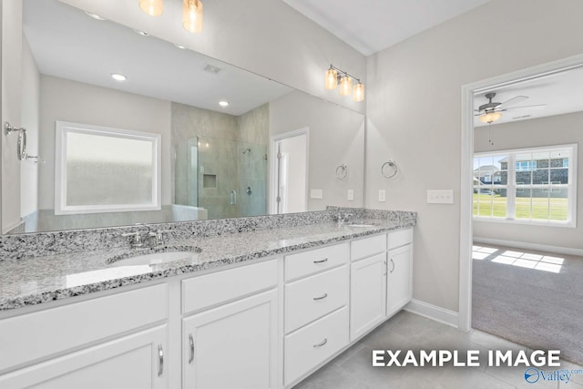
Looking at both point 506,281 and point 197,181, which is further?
point 506,281

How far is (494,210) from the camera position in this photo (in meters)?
5.80

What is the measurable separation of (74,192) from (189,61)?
0.97 metres

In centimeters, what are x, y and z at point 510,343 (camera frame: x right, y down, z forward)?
(164, 112, 200)

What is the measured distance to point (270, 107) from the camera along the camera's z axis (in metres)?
2.09

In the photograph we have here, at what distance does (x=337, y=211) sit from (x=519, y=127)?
206 inches

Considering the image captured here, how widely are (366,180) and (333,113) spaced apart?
0.80m

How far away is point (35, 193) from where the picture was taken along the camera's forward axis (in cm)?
121

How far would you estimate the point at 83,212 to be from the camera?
4.31 ft

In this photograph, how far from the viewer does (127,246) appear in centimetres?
138

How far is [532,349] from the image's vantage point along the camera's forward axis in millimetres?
1934

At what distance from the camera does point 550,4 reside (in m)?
1.80

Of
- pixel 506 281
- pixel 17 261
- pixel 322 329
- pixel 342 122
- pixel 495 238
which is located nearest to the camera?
pixel 17 261

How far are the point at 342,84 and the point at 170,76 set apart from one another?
5.30 feet

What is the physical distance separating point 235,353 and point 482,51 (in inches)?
107

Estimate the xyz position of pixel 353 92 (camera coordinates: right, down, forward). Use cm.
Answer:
(64, -104, 274)

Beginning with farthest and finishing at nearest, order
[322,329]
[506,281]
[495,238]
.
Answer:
[495,238], [506,281], [322,329]

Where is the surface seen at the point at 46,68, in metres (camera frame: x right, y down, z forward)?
(-1.12, -0.58, 1.23)

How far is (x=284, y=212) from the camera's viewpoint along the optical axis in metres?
2.19

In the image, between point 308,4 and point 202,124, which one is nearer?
point 202,124

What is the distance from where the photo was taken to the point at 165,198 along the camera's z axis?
155cm

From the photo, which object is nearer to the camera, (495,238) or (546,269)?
(546,269)

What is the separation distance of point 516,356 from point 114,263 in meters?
2.58
